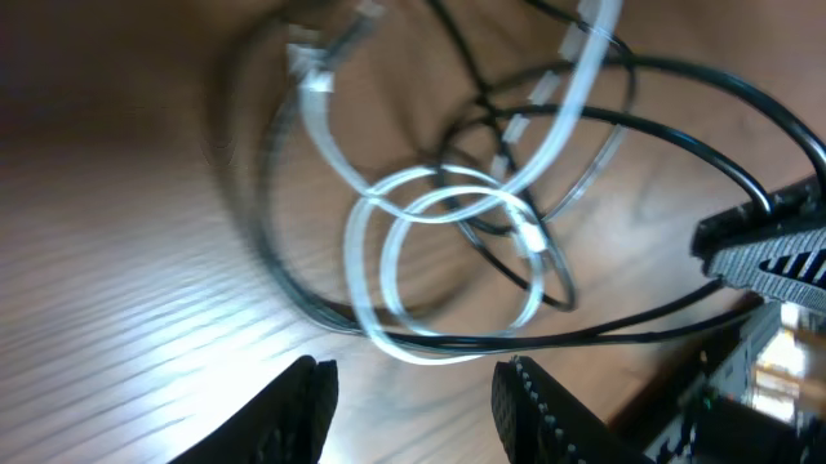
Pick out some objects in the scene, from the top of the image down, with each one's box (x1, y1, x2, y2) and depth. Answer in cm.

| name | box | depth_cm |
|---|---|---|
| white cable | [299, 0, 621, 224] | 17.6 |
| white cable | [343, 165, 543, 365] | 19.6 |

